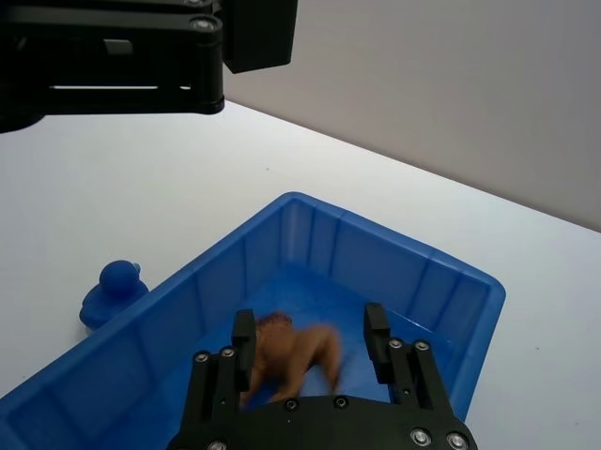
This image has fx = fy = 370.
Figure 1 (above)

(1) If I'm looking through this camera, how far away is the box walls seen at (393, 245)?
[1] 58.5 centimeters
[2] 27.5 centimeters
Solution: [2]
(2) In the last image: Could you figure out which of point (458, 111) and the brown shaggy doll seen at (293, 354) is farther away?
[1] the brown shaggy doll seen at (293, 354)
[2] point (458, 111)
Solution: [2]
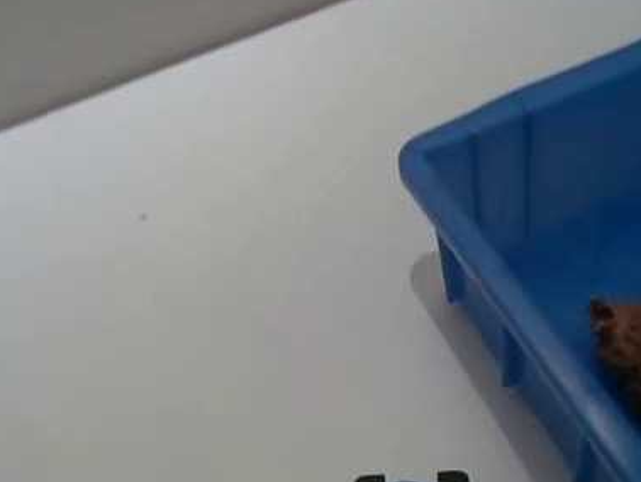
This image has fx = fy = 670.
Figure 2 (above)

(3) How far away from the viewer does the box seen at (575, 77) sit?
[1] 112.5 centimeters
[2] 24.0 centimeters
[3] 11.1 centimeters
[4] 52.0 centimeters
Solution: [2]
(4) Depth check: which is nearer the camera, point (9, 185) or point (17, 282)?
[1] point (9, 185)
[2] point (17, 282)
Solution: [2]
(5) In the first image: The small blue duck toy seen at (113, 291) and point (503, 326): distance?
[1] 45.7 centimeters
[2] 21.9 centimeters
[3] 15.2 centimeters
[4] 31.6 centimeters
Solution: [4]
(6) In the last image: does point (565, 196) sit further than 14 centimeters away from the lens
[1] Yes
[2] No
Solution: [1]
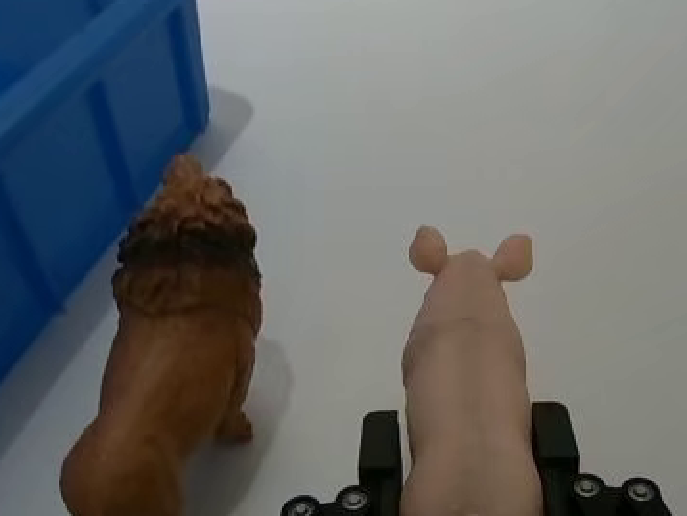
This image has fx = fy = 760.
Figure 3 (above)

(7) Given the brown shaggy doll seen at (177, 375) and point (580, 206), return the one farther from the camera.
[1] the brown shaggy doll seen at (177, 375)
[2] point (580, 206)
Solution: [2]
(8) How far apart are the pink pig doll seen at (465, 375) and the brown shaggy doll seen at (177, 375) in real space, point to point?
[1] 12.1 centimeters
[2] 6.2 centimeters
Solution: [2]
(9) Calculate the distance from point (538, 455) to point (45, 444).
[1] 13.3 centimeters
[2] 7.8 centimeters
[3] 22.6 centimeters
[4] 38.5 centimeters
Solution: [1]
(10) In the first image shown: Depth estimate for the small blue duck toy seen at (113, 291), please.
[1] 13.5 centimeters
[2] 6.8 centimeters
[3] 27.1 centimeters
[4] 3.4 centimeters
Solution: [3]
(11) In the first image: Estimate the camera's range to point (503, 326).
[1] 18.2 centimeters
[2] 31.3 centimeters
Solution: [2]
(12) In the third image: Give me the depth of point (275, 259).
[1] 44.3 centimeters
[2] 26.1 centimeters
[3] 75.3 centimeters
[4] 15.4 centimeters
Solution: [2]
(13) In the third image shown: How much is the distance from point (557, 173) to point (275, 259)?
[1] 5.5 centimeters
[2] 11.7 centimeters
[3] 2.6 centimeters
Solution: [2]
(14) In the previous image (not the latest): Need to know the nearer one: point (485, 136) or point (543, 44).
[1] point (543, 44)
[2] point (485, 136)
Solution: [2]
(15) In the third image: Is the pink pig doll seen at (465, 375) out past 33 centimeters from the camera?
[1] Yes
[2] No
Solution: [2]
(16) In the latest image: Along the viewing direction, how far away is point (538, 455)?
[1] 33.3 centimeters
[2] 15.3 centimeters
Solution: [2]
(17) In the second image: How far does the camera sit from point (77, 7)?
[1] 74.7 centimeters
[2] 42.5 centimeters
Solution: [2]
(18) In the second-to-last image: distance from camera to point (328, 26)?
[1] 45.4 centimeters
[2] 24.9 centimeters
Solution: [1]
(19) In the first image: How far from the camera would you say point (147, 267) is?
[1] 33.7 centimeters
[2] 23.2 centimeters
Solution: [1]
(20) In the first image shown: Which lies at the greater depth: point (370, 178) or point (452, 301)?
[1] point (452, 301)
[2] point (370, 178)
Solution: [2]
